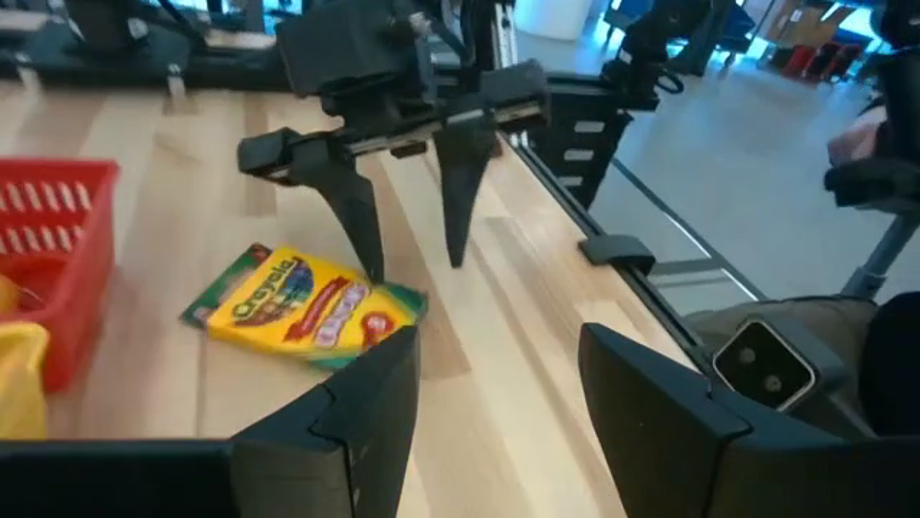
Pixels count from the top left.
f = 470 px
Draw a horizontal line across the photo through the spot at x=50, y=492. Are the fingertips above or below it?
Above
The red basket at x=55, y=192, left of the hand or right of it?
Left
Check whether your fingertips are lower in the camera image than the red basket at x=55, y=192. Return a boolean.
True
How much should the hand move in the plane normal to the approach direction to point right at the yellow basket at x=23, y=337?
0.161 m to the left, then 0.022 m down
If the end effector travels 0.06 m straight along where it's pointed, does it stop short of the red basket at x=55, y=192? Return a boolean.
True
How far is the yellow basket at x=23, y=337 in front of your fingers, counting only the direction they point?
0.042 m
